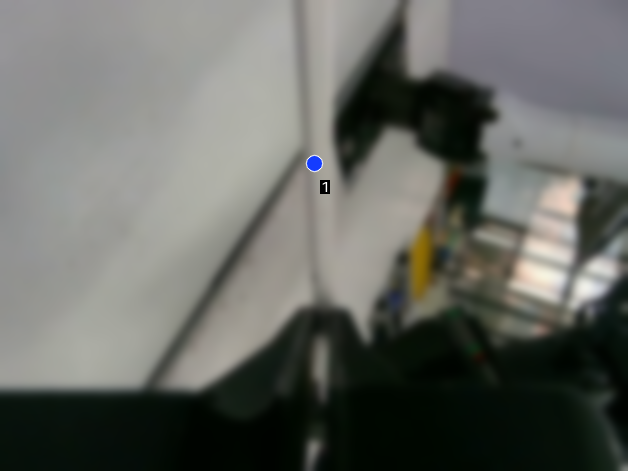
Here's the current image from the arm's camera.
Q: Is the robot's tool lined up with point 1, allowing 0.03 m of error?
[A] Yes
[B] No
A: [B] No
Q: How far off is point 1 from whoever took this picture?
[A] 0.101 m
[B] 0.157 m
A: [A] 0.101 m
